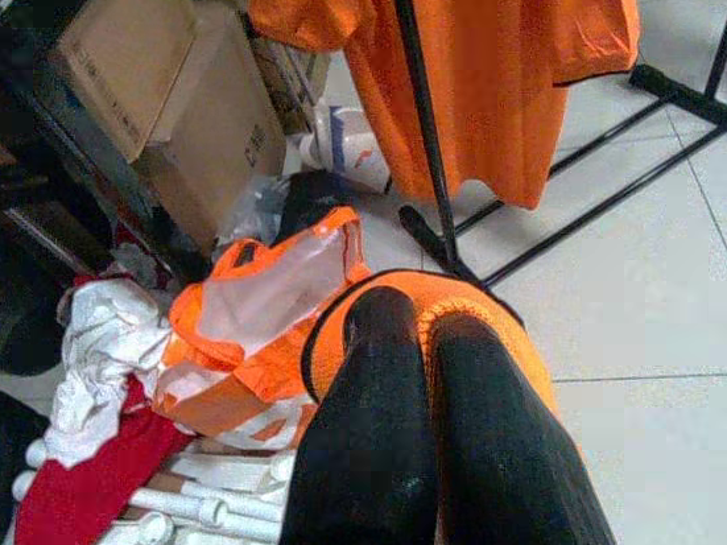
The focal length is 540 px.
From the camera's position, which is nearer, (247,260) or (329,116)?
(247,260)

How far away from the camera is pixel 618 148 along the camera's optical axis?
1.039 m

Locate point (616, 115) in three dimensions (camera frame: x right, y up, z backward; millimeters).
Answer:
(524, 325, -1086)

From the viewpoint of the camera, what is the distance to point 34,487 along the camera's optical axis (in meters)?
0.887

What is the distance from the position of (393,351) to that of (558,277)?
91.6cm

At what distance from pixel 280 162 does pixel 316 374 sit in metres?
1.128

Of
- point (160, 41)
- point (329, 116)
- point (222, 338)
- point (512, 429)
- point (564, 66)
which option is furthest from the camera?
point (329, 116)

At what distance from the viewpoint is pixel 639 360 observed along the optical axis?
0.816 m

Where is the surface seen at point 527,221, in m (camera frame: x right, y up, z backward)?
(0.309, 0.097, -1.005)

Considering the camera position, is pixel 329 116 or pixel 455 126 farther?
pixel 329 116

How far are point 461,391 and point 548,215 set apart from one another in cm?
99.3

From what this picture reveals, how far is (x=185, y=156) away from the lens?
0.872 metres

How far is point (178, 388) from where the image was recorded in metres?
0.701

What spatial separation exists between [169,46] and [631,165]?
0.875 metres

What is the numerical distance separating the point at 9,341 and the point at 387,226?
83.2 centimetres

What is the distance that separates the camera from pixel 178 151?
854 millimetres

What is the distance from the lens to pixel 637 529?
71.7cm

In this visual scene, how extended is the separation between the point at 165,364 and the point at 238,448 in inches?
6.87

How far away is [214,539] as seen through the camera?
832 mm

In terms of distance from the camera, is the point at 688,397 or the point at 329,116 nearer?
the point at 688,397

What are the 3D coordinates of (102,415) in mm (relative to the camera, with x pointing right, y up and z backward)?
(-433, -236, -895)

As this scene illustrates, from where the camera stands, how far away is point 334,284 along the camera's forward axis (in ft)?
2.392

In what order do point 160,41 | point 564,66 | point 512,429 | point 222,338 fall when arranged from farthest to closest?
point 160,41 → point 222,338 → point 564,66 → point 512,429
